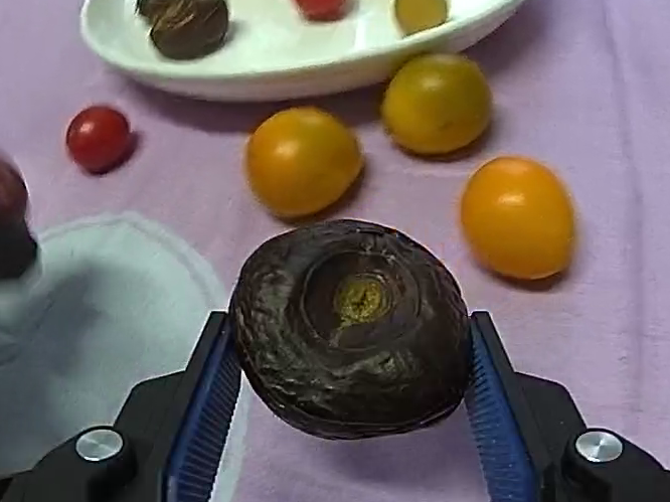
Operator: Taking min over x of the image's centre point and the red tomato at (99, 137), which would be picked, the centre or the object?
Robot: The object
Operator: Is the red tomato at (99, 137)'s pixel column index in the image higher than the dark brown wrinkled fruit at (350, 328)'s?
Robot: No
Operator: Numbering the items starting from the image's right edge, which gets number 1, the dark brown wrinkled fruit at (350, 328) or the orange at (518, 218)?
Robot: The orange
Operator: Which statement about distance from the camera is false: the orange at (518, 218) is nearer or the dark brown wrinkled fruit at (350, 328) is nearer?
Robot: The orange is nearer
